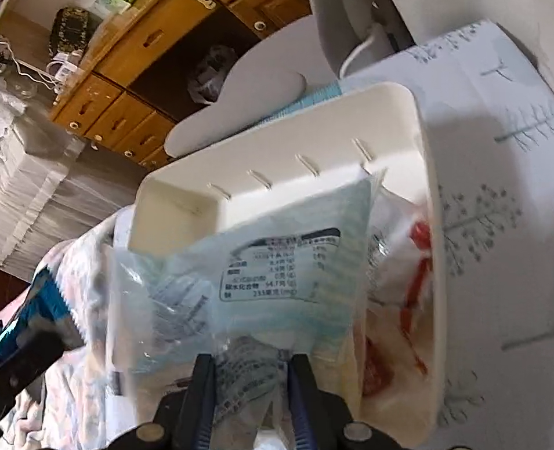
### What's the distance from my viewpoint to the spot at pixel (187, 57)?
152.3 centimetres

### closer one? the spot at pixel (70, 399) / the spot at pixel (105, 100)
The spot at pixel (70, 399)

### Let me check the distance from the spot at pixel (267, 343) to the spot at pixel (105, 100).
134.0 centimetres

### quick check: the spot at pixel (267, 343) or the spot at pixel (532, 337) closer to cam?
The spot at pixel (267, 343)

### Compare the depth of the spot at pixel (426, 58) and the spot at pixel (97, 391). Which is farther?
The spot at pixel (97, 391)

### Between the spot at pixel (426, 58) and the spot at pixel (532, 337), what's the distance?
28.6 centimetres

